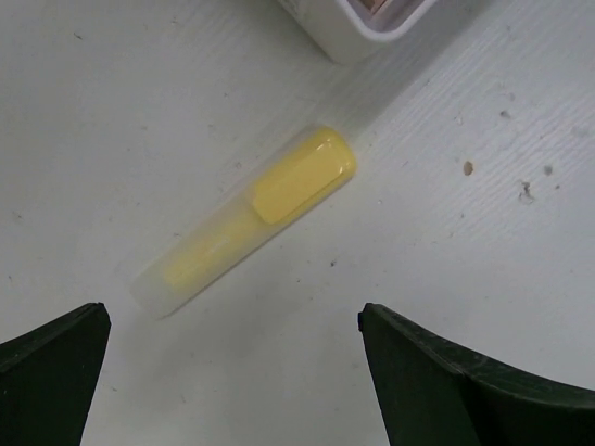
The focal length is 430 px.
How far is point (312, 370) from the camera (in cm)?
21.8
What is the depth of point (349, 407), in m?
0.223
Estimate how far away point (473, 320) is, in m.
0.201
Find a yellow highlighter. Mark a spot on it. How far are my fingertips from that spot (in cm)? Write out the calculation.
Where the fingertips would meet: pixel (233, 312), depth ≈ 14.9 cm
Yellow highlighter: pixel (318, 163), depth ≈ 17.0 cm
Forward = object depth − fingertip depth = 17.0 − 14.9 = 2.1 cm
Right of the fingertips ≈ 3.3 cm
Down from the fingertips ≈ -5.8 cm
Straight-line distance = √(forward² + right² + down²) = √(2.1² + 3.3² + (-5.8)²) = 7.0 cm
